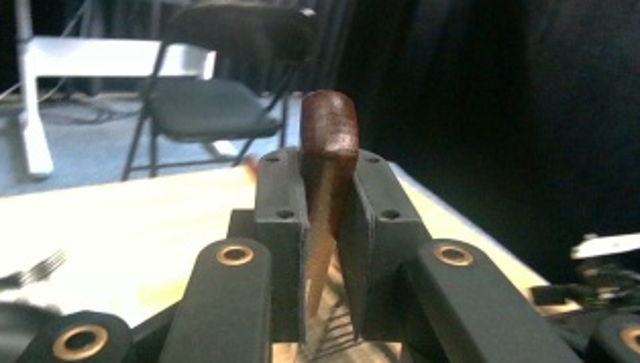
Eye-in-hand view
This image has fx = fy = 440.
Q1. Work out how far the point at (286, 15) is from the camera's viewpoint.
a) 2 feet
b) 4 feet
A1. b

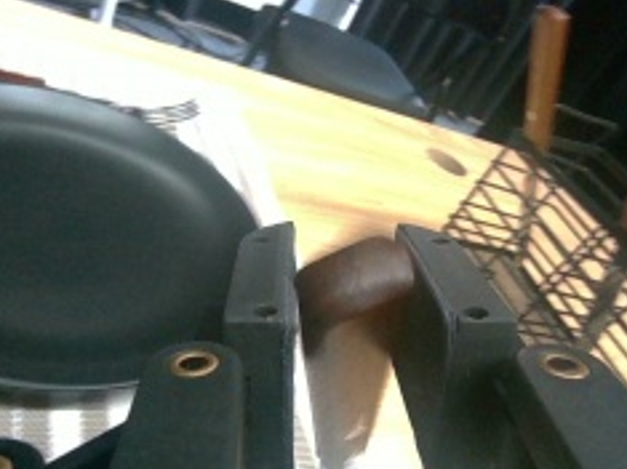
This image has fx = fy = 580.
Q2. Work out how far the point at (180, 283) is from the camera's viewpoint.
a) 5 feet
b) 3 feet
c) 2 feet
d) 1 foot
A2. d

